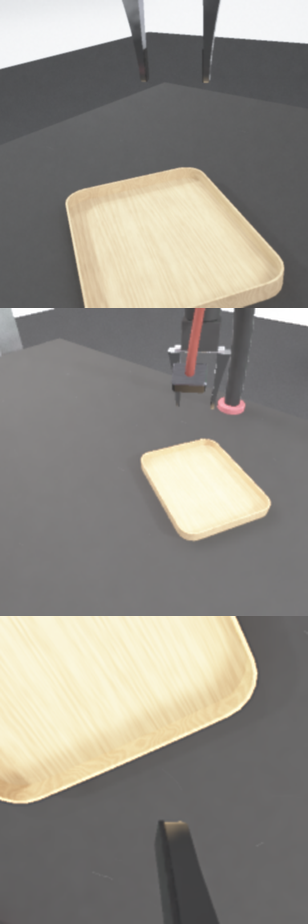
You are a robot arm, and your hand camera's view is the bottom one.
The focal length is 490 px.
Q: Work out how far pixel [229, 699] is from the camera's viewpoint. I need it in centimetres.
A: ~36 centimetres
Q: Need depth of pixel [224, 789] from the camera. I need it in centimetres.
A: ~42 centimetres
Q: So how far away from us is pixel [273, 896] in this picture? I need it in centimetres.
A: ~53 centimetres
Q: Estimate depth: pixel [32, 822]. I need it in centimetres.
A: ~43 centimetres
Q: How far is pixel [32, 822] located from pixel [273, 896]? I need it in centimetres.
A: ~28 centimetres
